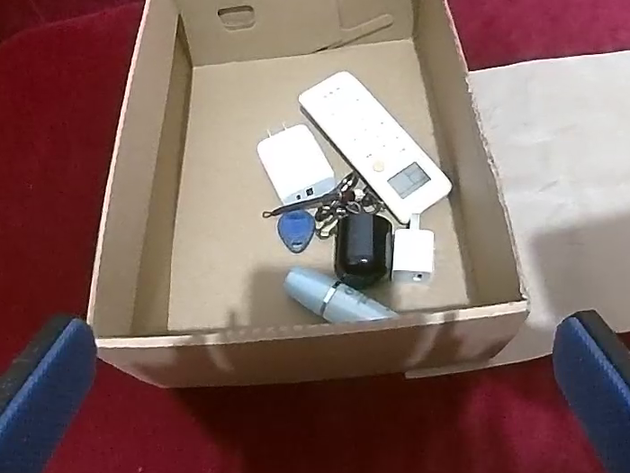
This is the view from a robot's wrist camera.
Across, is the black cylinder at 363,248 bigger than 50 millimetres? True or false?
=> false
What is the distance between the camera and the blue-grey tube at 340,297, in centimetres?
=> approximately 33.9 centimetres
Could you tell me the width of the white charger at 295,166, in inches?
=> approximately 1.7 inches
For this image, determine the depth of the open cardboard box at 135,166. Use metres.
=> approximately 0.334 metres
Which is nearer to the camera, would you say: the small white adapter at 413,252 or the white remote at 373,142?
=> the small white adapter
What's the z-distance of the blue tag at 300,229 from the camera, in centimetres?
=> approximately 39.1 centimetres
